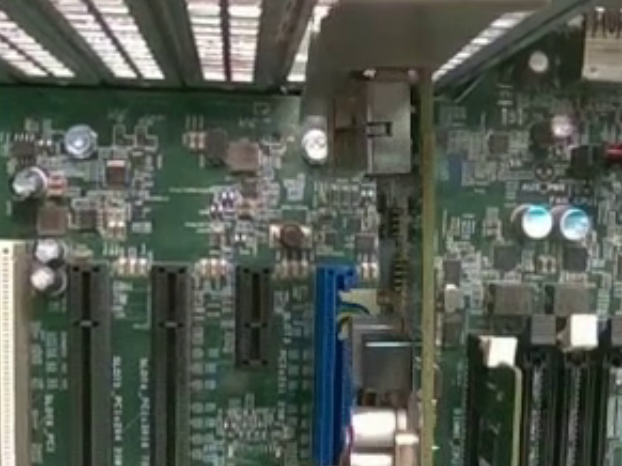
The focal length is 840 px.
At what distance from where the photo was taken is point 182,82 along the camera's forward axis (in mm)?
204

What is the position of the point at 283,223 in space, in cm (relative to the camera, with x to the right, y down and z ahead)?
(-0.7, -0.2, 21.3)

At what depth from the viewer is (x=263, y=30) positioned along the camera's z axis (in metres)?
0.146

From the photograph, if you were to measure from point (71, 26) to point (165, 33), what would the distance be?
16mm

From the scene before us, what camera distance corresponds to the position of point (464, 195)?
0.217m

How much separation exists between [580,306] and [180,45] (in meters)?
0.120

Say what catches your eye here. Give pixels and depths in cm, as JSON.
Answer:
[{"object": "graphics card", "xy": [420, 415], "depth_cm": 12.4}, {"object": "green board", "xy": [157, 199], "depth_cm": 21.1}]

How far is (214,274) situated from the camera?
8.34 inches

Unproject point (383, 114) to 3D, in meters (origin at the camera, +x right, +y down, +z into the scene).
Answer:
(0.011, -0.018, 0.128)

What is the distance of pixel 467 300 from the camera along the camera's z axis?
0.218 m

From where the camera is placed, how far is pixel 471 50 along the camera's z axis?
0.160 metres

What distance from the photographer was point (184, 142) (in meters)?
0.211

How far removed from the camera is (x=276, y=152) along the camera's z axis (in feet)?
0.700

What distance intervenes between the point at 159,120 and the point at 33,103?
0.101ft

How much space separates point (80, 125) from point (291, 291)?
2.62 inches
